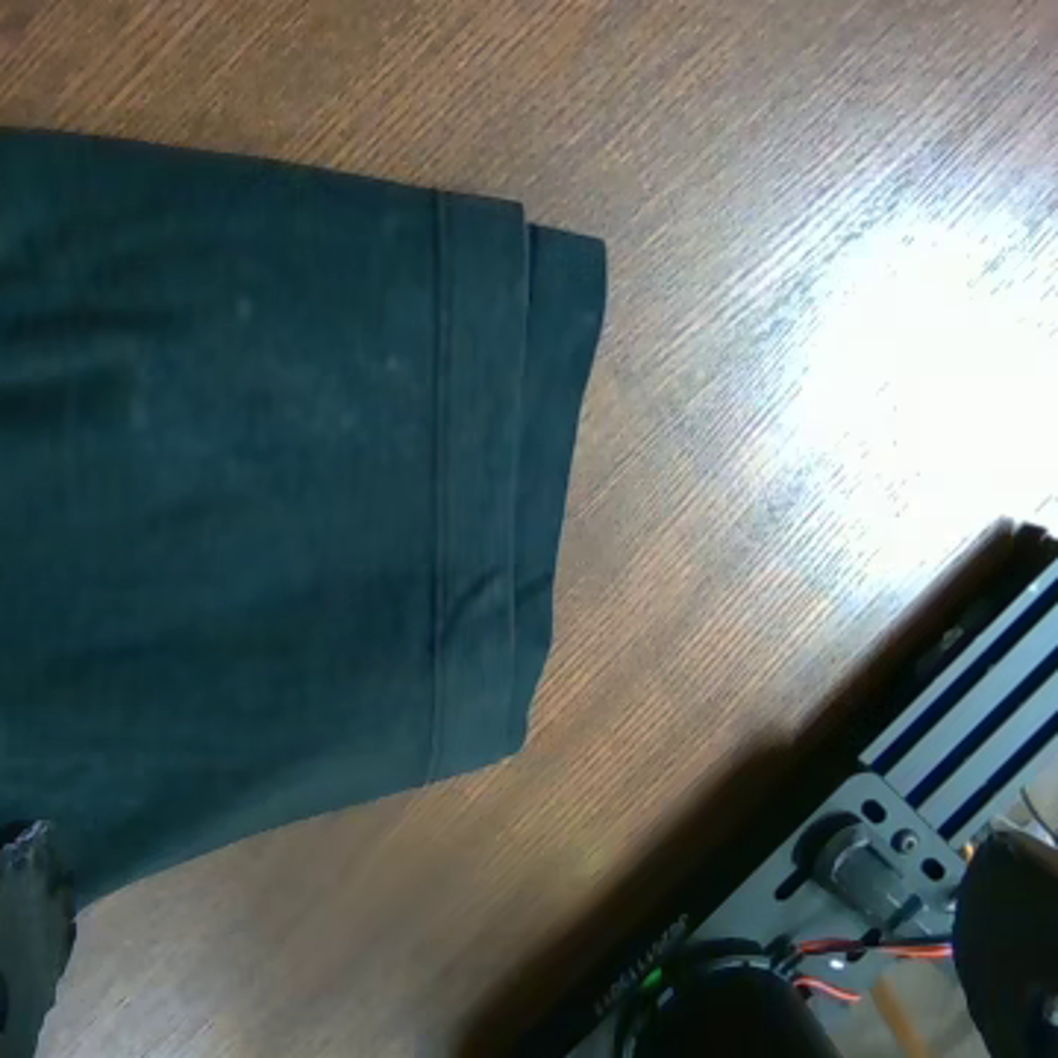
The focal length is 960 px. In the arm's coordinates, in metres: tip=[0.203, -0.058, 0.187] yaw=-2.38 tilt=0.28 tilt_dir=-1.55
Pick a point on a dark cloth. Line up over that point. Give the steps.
Dark cloth: pixel (80, 415)
Going straight down, the gripper lands at: (389, 498)
Gap right in the picture ≈ -0.083 m
Gap up in the picture ≈ 0.026 m
Picture right, in the arm's axes = (cos(yaw), sin(yaw)) = (cos(-2.38), sin(-2.38)) = (-0.724, -0.690)
Picture up, in the arm's axes = (-sin(yaw), cos(yaw)) = (0.690, -0.724)
Move = gap right × picture right + gap up × picture up = -0.083 × (-0.724, -0.690) + 0.026 × (0.690, -0.724) = (0.078, 0.038) m
Goal = tip + move = (0.203, -0.058) + (0.078, 0.038) = (0.281, -0.020) m
Length of the move = √(0.078² + 0.038²) = 0.087 m
Lined up before moving (within 0.02 m)? 0.087 ≥ 0.02, so no
